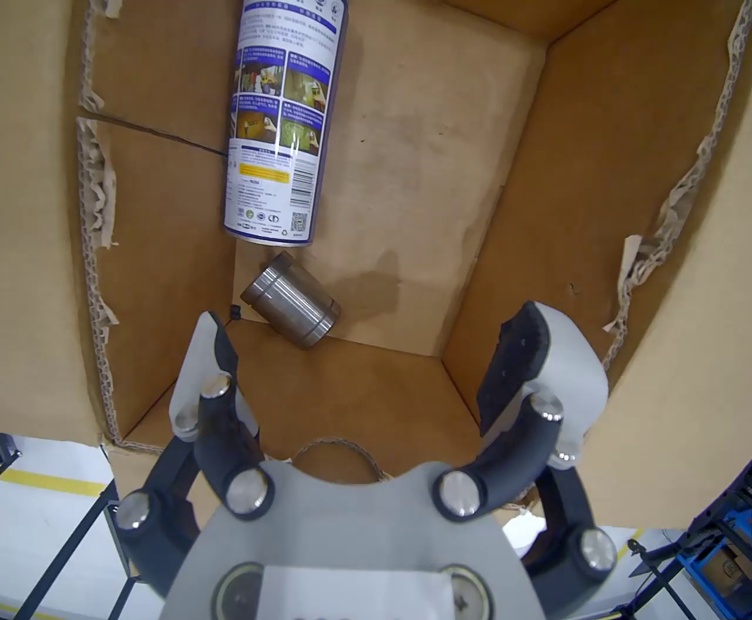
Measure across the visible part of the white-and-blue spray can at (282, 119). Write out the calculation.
Actual size ≈ 5.8 cm
Endpoints: (230, 113), (327, 125)
Apparent size = √((327 - 230)² + (125 - 113)²) = 98 px
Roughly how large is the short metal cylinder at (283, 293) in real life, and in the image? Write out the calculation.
Actual size ≈ 6.9 cm
Endpoints: (261, 272), (326, 333)
Apparent size = √((326 - 261)² + (333 - 272)²) = 89 px
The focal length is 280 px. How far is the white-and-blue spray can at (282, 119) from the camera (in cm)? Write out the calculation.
Depth = focal length × actual size / apparent size = 280 × 5.8 / 98 = 16.6 cm
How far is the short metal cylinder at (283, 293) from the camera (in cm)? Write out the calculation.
Depth = focal length × actual size / apparent size = 280 × 6.9 / 89 = 21.7 cm
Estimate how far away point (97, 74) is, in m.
0.08
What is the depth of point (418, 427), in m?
0.20
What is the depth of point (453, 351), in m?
0.28
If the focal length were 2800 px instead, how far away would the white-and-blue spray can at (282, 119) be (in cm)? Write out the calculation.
Depth = focal length × actual size / apparent size = 2800 × 5.8 / 98 = 165.7 cm
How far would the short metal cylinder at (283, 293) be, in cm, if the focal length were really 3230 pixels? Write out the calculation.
Depth = focal length × actual size / apparent size = 3230 × 6.9 / 89 = 250.4 cm
